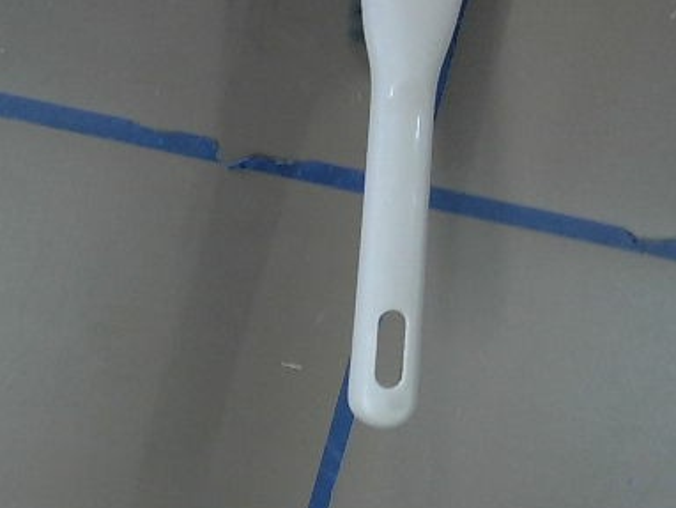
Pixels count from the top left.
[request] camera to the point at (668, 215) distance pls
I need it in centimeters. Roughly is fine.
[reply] I'd say 39 cm.
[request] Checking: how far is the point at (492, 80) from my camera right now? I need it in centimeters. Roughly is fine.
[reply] It's 36 cm away.
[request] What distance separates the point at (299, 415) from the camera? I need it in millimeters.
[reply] Estimated at 388 mm.
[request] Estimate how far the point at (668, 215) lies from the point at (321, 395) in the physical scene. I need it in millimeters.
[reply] Approximately 178 mm.
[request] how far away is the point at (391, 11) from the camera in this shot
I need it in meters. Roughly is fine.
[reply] Depth: 0.29 m.
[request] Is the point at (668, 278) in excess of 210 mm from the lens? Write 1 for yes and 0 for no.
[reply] 1
